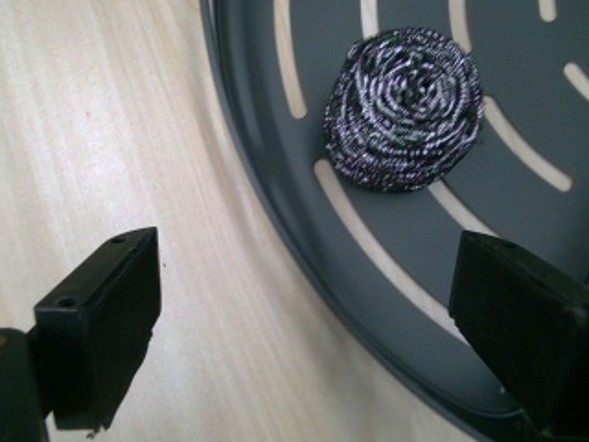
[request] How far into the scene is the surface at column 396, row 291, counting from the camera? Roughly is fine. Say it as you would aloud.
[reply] one hundred eighty-six millimetres
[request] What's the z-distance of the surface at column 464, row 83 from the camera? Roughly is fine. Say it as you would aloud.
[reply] one hundred fifty millimetres
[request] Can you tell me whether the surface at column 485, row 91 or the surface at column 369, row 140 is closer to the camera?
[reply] the surface at column 369, row 140
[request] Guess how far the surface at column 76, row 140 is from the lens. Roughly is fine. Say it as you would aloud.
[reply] one hundred eighty-one millimetres
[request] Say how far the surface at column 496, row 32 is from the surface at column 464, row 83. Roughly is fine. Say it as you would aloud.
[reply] sixty-three millimetres
